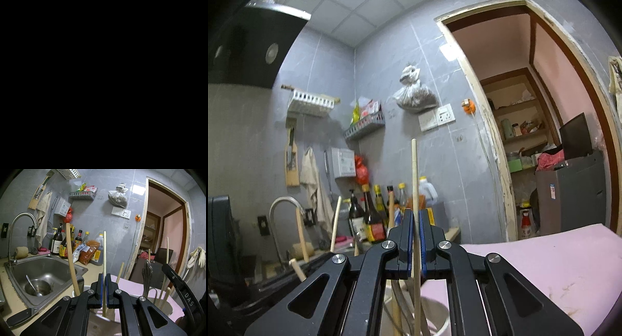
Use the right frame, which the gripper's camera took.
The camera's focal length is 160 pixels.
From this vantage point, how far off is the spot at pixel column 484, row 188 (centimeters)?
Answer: 60.0 centimeters
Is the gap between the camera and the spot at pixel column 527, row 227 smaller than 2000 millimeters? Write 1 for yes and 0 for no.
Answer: 1
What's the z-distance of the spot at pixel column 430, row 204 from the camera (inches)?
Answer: 24.6 inches
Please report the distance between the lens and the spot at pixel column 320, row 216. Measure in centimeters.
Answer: 59.8 centimeters
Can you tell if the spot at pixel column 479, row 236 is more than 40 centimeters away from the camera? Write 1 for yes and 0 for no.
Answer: 1
